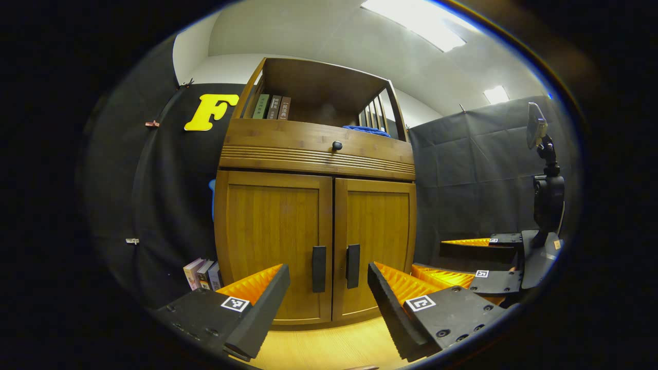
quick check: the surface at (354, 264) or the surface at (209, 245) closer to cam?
The surface at (354, 264).
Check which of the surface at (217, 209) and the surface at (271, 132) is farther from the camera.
The surface at (271, 132).
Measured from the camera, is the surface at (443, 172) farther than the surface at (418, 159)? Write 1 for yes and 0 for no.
0
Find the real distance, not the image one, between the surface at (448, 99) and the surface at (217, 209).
About 296.6 centimeters.
